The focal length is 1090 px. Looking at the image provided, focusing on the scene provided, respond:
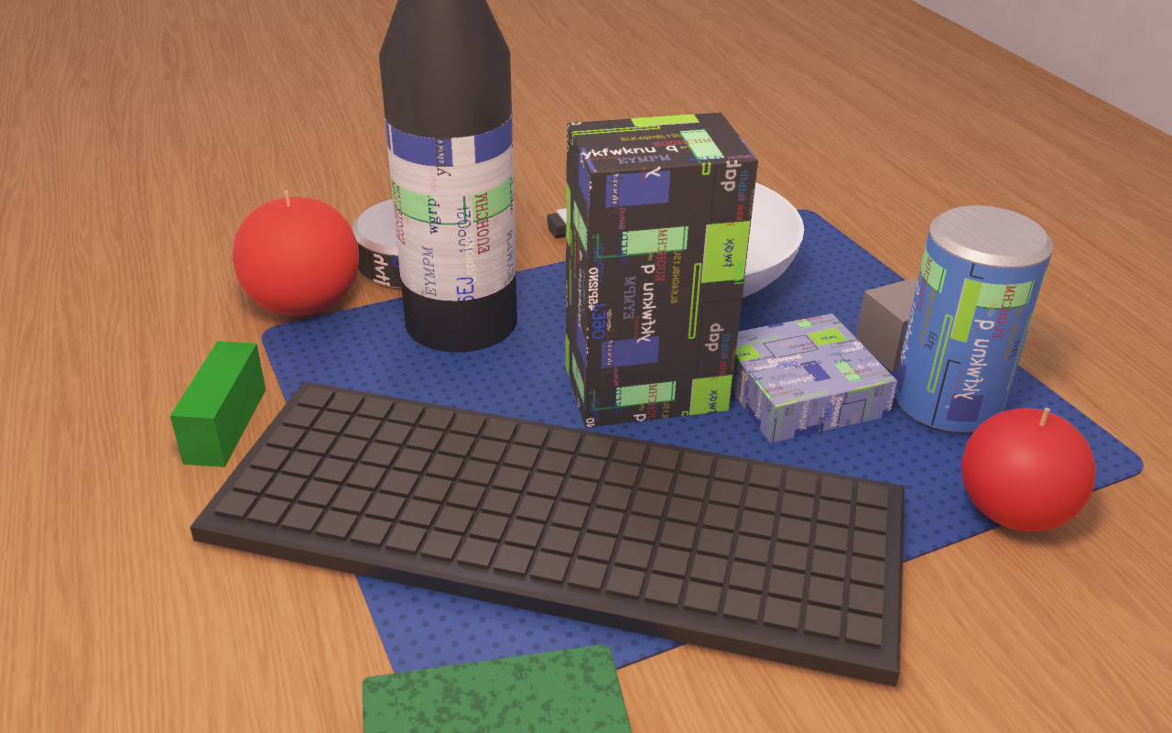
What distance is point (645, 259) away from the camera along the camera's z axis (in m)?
0.593

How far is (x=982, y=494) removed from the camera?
57.1 cm

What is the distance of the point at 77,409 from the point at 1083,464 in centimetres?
57.2

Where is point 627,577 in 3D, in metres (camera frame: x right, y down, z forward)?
(0.020, 0.103, 0.534)

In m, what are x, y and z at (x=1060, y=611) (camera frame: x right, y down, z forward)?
(0.237, 0.122, 0.545)

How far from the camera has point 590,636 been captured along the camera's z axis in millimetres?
526

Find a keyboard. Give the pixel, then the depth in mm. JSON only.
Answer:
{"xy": [578, 527], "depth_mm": 562}

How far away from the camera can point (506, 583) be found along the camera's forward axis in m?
0.534

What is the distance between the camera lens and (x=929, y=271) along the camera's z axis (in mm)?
614

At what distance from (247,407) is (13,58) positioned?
709mm

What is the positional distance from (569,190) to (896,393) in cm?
23.7

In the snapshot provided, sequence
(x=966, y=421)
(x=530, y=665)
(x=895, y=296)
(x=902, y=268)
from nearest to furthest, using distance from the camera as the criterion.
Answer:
(x=530, y=665) < (x=966, y=421) < (x=895, y=296) < (x=902, y=268)

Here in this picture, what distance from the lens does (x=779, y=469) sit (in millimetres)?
600

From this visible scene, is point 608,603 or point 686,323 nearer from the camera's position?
point 608,603

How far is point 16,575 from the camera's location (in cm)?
55.4

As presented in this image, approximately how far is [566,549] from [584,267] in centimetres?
15.5

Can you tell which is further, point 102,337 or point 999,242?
point 102,337

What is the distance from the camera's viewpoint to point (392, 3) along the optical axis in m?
1.296
